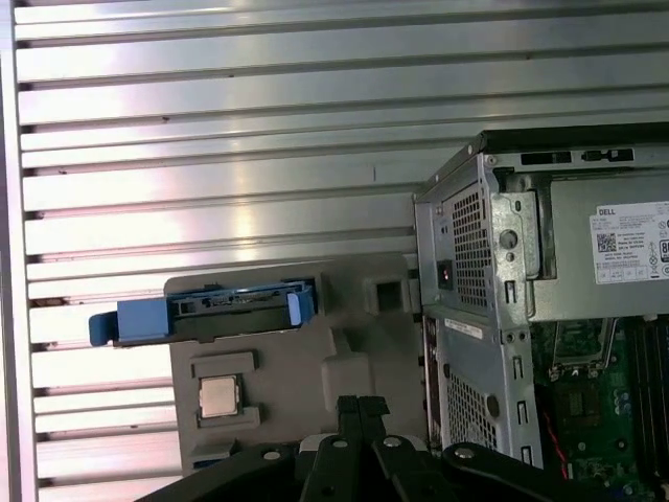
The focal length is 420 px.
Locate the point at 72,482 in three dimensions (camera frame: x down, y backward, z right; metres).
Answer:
(0.203, -0.368, -0.233)

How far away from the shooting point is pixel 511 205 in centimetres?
21.1

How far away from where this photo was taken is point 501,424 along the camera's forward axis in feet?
0.70

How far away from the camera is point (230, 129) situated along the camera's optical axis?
384 mm

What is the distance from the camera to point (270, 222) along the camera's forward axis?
0.38m

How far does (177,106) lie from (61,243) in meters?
0.17

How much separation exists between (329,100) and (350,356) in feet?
0.83

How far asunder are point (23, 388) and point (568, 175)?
0.46 metres

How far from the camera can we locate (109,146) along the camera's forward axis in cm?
38.2

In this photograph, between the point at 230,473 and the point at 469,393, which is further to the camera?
the point at 469,393

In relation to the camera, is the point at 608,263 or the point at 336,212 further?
the point at 336,212

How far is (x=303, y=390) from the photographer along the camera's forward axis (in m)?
0.37

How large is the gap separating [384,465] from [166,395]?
0.33 meters

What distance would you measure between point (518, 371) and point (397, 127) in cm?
25.6

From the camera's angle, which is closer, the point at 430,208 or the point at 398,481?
the point at 398,481

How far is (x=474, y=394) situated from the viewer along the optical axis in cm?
25.0

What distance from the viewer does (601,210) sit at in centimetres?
22.5

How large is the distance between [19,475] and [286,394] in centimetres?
25.0

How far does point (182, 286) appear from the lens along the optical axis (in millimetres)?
368

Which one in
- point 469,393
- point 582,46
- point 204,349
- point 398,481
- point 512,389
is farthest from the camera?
point 582,46

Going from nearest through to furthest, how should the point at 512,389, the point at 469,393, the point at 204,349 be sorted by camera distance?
the point at 512,389 < the point at 469,393 < the point at 204,349

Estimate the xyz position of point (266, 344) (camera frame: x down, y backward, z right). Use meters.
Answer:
(0.078, -0.366, -0.058)

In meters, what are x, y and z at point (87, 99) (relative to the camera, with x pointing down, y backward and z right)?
(-0.145, -0.382, -0.228)
